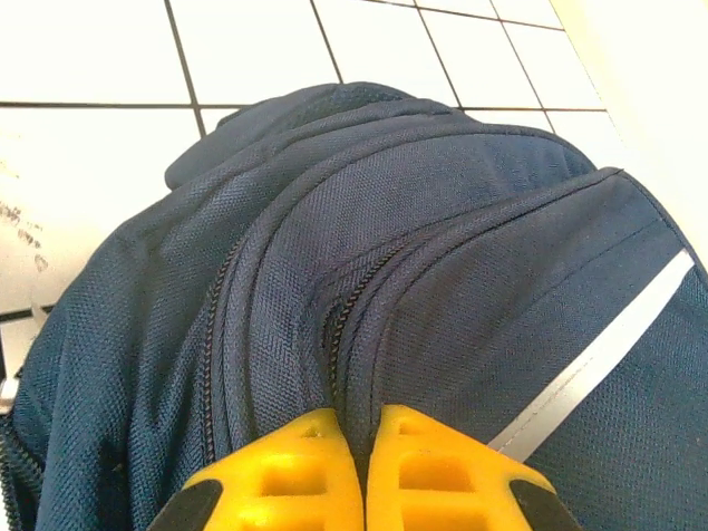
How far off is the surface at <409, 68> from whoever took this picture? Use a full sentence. The z-distance from the camera to the surface at <409, 68> is 13.1in.
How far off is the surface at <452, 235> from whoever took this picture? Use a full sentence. The z-distance from the camera to the surface at <452, 235> is 4.2in.
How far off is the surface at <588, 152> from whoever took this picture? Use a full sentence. The z-distance from the camera to the surface at <588, 152> is 15.7in.
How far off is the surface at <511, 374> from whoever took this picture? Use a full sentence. The z-distance from the camera to the surface at <511, 374> is 4.3in.
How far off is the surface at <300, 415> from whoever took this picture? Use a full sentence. The z-distance from the camera to the surface at <300, 415> is 3.3in.
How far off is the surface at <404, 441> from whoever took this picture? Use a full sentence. The z-distance from the camera to the surface at <404, 441> is 2.9in.
